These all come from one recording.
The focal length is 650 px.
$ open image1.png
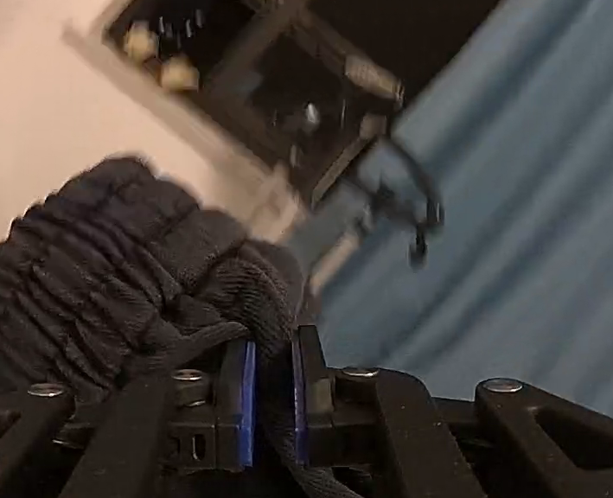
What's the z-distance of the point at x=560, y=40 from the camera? ~143 centimeters
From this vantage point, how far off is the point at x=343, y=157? ~128 centimeters
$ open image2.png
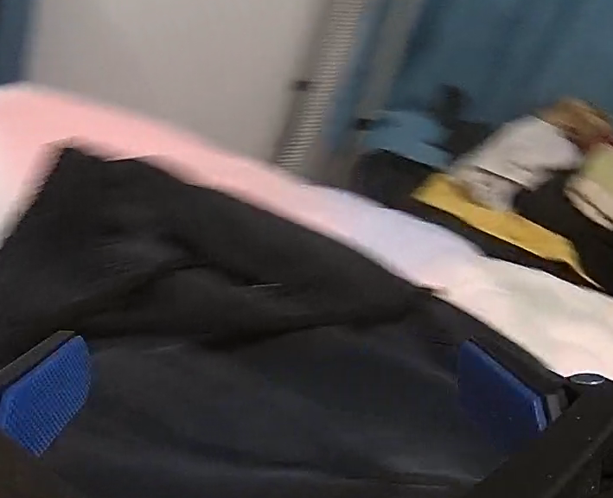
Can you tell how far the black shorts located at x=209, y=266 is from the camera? ~46 centimeters
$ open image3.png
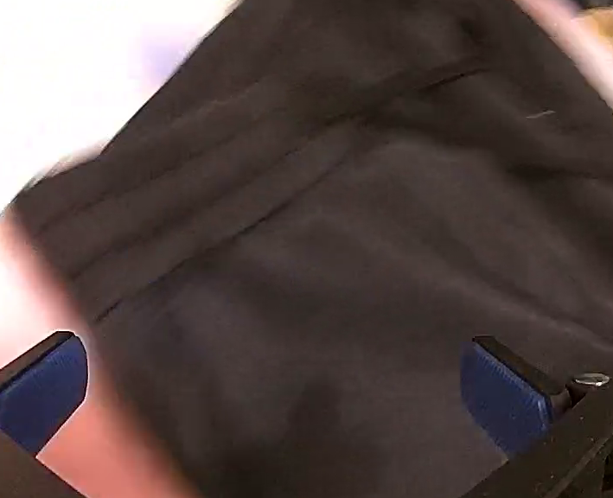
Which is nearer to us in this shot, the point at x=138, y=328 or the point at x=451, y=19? The point at x=138, y=328
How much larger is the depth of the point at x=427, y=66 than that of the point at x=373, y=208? ~5 centimeters
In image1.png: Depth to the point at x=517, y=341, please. ~157 centimeters
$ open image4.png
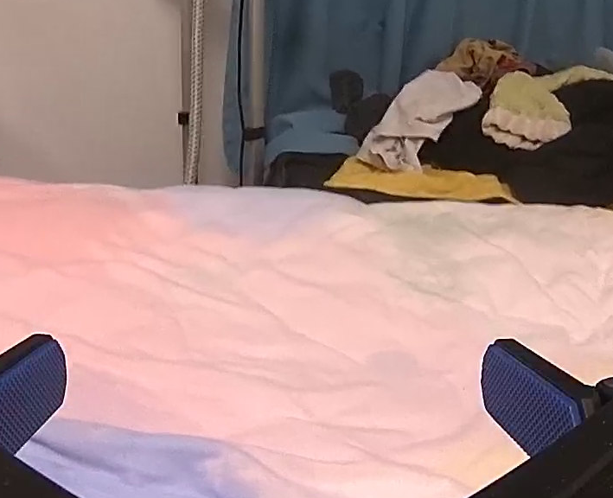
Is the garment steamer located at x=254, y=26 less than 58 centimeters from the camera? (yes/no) No
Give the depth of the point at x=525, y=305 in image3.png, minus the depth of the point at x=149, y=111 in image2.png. -149 centimeters
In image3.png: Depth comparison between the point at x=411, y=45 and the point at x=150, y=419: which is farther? The point at x=411, y=45
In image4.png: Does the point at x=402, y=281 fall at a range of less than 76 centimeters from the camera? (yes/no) Yes
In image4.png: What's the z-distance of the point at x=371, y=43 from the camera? ~155 centimeters
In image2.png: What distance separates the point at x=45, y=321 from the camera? ~38 centimeters
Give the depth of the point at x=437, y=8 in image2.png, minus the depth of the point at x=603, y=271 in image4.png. 97 centimeters
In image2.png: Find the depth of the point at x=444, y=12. ~150 centimeters
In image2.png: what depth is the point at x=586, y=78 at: ~153 centimeters
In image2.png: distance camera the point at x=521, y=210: ~126 centimeters
